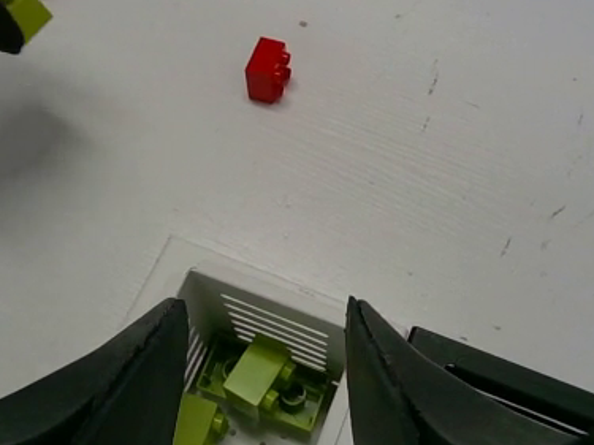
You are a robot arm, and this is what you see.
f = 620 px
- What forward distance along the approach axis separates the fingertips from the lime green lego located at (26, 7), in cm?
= 23.3
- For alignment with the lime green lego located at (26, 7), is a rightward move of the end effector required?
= no
